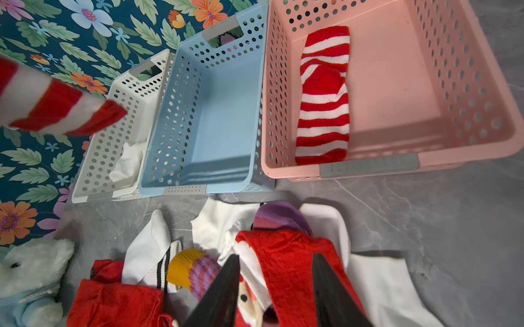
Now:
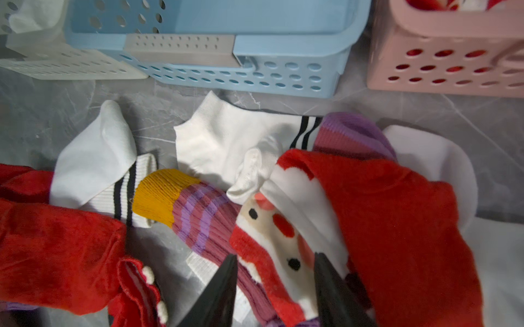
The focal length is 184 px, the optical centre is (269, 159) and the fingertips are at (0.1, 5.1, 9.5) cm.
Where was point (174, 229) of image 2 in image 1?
[191, 290]
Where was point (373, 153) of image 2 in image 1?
[282, 226]
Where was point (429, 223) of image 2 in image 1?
[308, 264]
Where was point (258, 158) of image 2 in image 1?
[231, 236]
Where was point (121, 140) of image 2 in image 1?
[162, 234]
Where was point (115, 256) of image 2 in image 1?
[157, 314]
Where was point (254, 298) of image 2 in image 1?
out of view
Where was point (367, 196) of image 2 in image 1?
[275, 253]
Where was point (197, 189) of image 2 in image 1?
[202, 260]
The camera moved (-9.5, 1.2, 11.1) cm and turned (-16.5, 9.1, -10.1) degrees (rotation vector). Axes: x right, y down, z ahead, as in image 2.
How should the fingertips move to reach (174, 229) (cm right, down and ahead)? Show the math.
Match in image 1: (191, 290)
Lens distortion: small, but non-square pixels can throw off triangulation
Depth by eye ≈ 17.4 cm
Right of the camera ≈ -9.1 cm
Down from the camera ≈ 6.3 cm
From the fingertips = (right, down, depth) - fingertips = (-9.1, 6.3, 17.4) - (0.1, 5.1, 9.5) = (-9.2, 1.2, 7.9) cm
Between the fingers? no
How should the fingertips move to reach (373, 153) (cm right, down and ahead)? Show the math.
Match in image 1: (282, 226)
Lens distortion: small
Without the rotation = (282, 226) rotated by (16.5, -9.1, 10.1) degrees = (246, 169)
Disparity in x = 246 - 373 = -127 px
Pixels from centre = 246 - 269 = -23 px
Depth = (focal length × move right - pixels from centre × move ahead) / disparity = (184 × (-9.5) - (-23) × 11.1) / (-127) = (-1748 - (-255.3)) / (-127) = -1492.7 / (-127) = 11.8 cm
Right of the camera = (x - centre x) × depth / focal length = (373 - 269) × 11.8 / 184 = 6.7 cm
Down from the camera = (y - centre y) × depth / focal length = (153 - 159) × 11.8 / 184 = -0.4 cm
From the fingertips = (right, down, depth) - fingertips = (6.7, -0.4, 11.8) - (0.1, 5.1, 9.5) = (6.6, -5.5, 2.3) cm
Between the fingers? no
